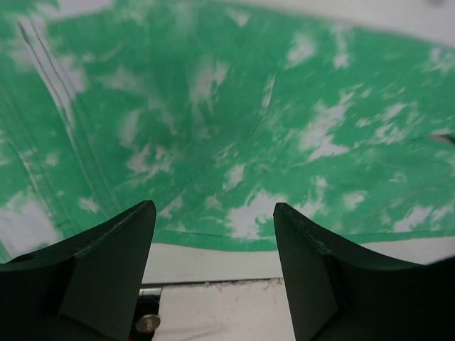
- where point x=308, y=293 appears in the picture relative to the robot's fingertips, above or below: below
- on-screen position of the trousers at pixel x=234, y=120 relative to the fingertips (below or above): above
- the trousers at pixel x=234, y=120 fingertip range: 0.135 m
